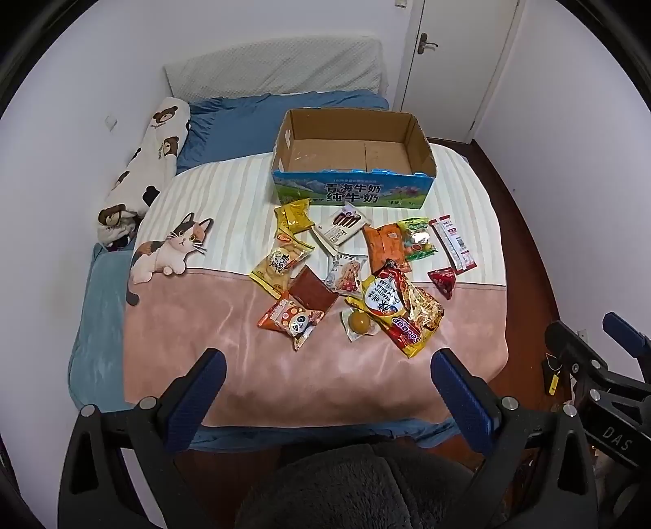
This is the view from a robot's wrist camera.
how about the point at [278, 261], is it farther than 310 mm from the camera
yes
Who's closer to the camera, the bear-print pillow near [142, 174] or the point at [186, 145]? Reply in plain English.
Comparing the bear-print pillow near [142, 174] and the point at [186, 145], the smaller distance from the camera belongs to the bear-print pillow near [142, 174].
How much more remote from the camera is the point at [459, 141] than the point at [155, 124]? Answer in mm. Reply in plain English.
Along the optical axis, the point at [459, 141] is offset behind the point at [155, 124] by 934 mm.
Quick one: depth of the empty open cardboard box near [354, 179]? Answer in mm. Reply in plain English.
Looking through the camera, the empty open cardboard box near [354, 179] is about 463 mm away.
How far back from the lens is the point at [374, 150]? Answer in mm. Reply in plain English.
Measured from the camera, the point at [374, 150] is 620 mm away.
